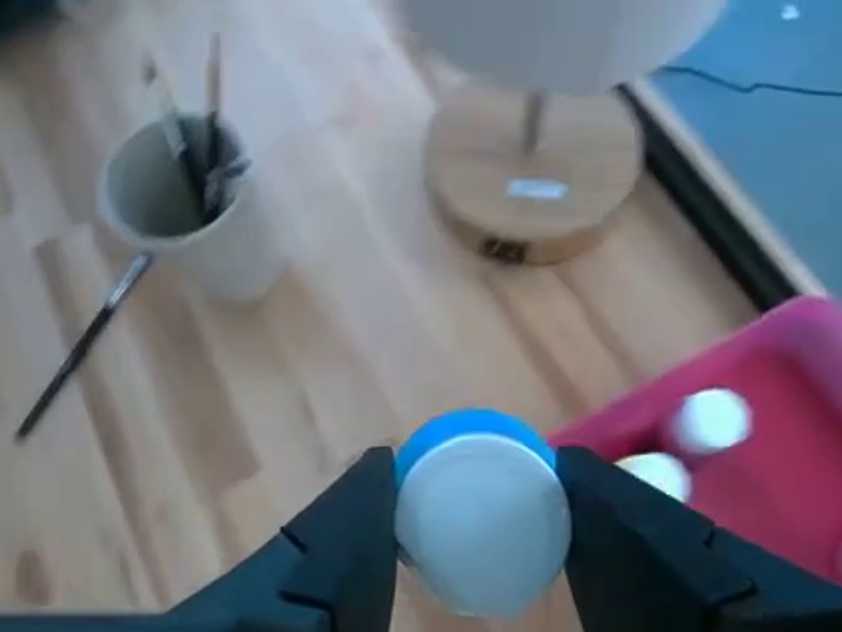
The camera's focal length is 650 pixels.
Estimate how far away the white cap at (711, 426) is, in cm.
28.4
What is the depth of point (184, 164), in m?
0.37
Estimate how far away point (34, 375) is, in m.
0.43
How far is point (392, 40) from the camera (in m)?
0.50
